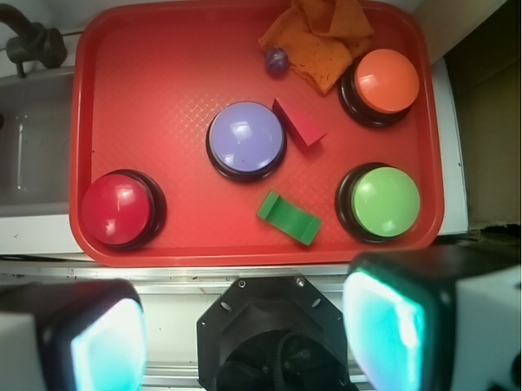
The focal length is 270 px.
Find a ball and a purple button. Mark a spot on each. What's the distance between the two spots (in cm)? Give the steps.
Ball: at (278, 61), depth ≈ 28.5 cm
Purple button: at (245, 141), depth ≈ 26.8 cm
Offset in the image plane ≈ 9.7 cm
Depth offset = 28.5 − 26.8 = 1.7 cm
Distance = √(offset in the image plane² + depth offset²) = √(9.7² + 1.7²) = 9.8 cm
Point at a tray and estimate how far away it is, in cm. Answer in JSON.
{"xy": [148, 98], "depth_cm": 30.1}
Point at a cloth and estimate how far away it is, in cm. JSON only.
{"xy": [323, 40], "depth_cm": 28.9}
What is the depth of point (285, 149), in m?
0.29
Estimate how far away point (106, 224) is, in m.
0.26
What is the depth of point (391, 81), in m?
0.27
